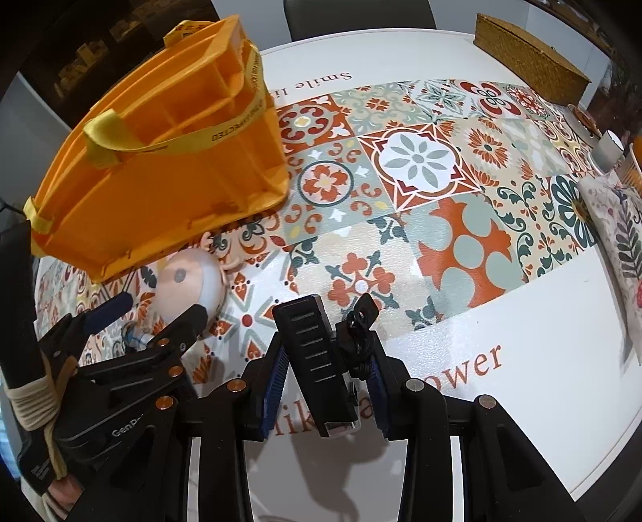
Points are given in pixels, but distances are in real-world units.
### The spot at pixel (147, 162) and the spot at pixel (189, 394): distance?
14.2 centimeters.

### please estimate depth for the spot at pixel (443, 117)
22.1 centimeters.

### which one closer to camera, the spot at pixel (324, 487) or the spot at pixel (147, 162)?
The spot at pixel (147, 162).

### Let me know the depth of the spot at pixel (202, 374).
18.1 centimeters.

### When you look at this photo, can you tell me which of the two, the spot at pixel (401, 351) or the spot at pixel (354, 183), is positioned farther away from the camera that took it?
The spot at pixel (354, 183).

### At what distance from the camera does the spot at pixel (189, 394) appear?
9.4 centimeters.

